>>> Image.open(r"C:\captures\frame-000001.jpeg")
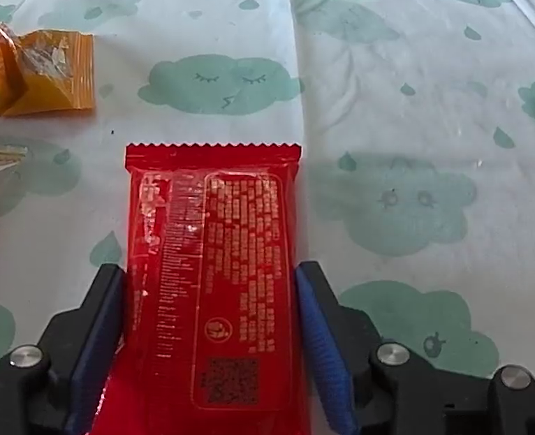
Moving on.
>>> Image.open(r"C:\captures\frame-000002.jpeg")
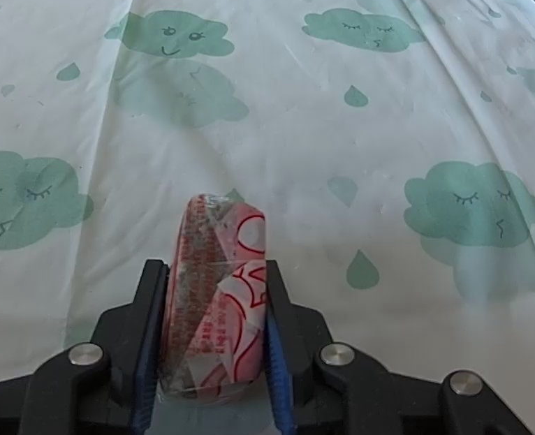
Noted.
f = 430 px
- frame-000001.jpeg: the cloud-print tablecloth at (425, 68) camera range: 8 inches.
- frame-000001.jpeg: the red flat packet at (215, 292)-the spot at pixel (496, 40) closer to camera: The red flat packet at (215, 292).
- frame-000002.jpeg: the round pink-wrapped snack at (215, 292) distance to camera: 4 inches.
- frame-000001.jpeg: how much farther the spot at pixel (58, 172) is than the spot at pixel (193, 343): 2 inches.
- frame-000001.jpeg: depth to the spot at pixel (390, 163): 6 inches.
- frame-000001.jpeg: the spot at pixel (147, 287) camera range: 5 inches.
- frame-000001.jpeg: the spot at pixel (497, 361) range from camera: 5 inches.
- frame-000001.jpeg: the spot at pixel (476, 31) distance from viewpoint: 9 inches.
